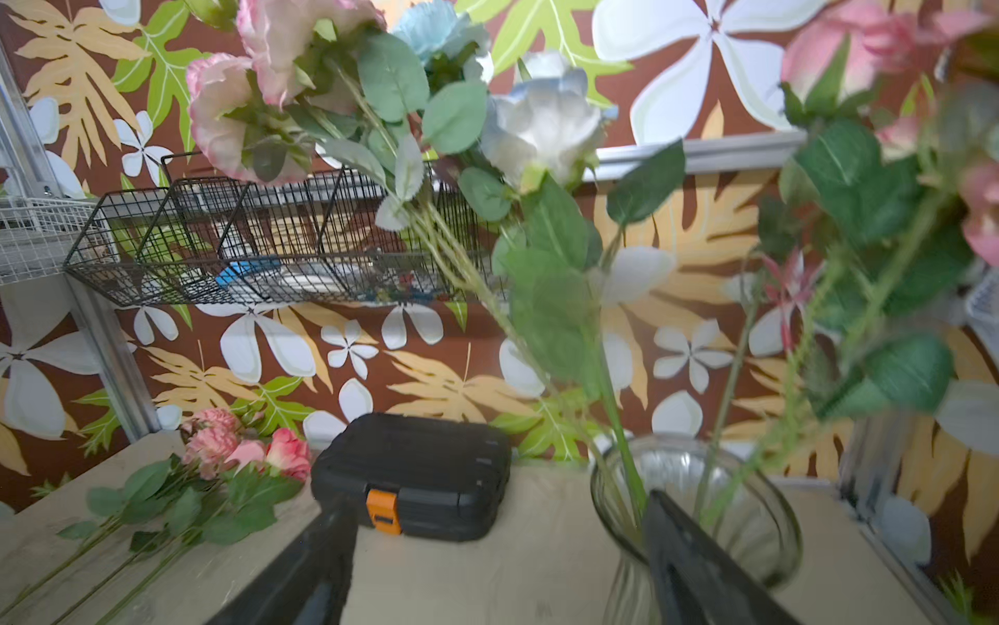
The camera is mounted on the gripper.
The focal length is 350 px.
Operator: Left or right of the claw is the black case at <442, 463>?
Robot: left
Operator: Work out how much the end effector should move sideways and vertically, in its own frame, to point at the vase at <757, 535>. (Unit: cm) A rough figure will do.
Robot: 13 centimeters right and 8 centimeters down
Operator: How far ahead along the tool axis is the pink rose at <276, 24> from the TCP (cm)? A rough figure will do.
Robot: 14 centimeters
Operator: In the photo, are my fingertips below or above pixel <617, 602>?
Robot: above
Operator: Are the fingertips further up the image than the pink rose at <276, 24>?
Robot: no
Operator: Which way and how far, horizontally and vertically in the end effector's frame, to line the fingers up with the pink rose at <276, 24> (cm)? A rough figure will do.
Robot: 10 centimeters left and 13 centimeters up
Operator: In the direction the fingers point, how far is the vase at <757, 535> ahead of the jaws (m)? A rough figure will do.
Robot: 0.05 meters
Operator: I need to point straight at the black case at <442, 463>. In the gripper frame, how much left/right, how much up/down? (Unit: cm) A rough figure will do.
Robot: 7 centimeters left and 26 centimeters down
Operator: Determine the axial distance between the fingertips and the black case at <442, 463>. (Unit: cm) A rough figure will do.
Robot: 25 centimeters
